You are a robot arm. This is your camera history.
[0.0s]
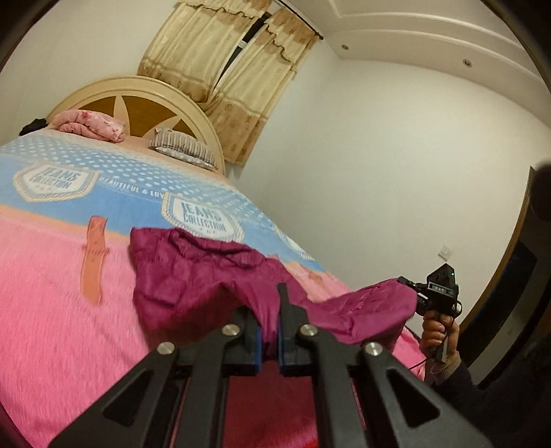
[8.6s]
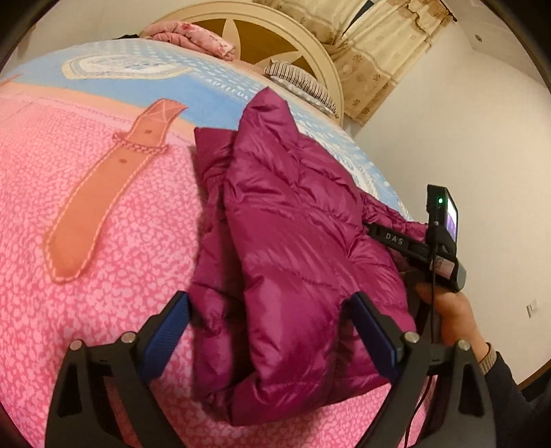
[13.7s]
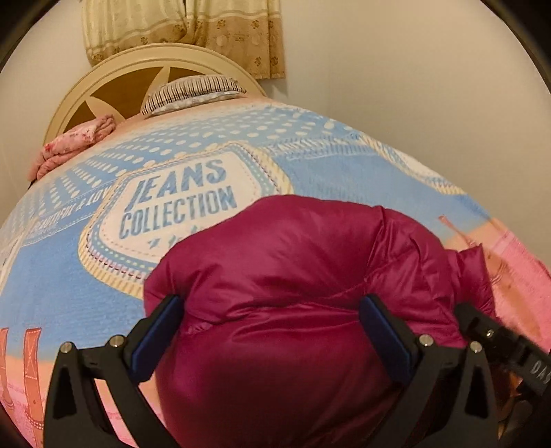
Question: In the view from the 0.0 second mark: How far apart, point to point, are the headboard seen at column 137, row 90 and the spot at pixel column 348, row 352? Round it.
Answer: 2.0 metres.

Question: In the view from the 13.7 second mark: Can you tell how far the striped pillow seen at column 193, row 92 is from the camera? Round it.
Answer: 1.0 metres.

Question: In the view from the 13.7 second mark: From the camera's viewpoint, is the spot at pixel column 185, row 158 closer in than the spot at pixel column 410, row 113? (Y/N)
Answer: Y.

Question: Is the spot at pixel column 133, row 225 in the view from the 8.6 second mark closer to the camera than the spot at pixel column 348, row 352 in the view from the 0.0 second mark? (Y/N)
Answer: N.

